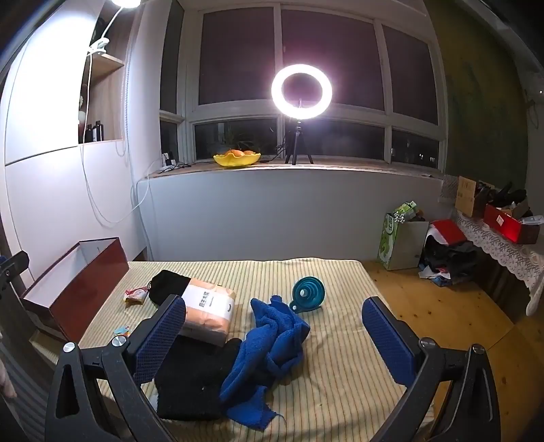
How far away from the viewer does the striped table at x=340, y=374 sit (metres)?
0.237
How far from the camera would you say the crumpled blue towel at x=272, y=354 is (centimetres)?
24.4
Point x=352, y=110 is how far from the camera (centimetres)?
131.0
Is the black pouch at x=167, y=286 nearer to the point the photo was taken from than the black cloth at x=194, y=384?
no
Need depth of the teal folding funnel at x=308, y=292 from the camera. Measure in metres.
0.394
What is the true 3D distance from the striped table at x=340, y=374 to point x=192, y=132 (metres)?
1.632
